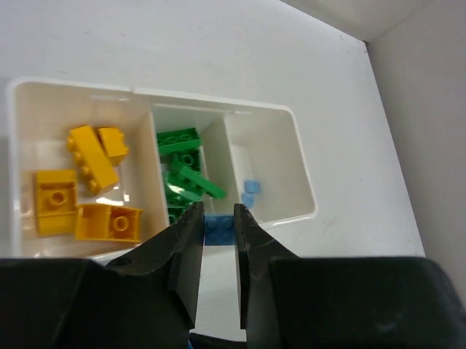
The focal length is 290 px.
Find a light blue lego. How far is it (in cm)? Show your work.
Location: (219, 227)
Edges: (219, 215), (219, 245)
Apparent size = 245 - 215 = 30 px
True size ≈ 1.4 cm
Distance = focal length * true size / apparent size = 290 * 1.4 / 30 = 13.5 cm
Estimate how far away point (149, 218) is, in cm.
29.8
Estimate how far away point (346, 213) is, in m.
0.515
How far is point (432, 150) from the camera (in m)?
0.656
